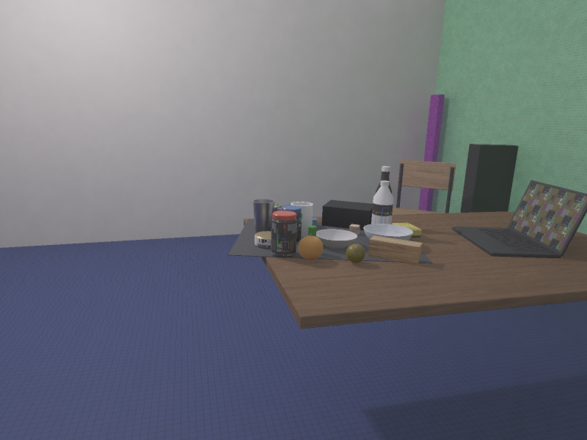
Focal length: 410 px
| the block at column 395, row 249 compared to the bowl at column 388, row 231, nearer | The block |
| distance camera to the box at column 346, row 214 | 1.52 metres |
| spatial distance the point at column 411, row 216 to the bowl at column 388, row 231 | 0.41 metres |
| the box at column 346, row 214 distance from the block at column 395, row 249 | 0.37 metres |
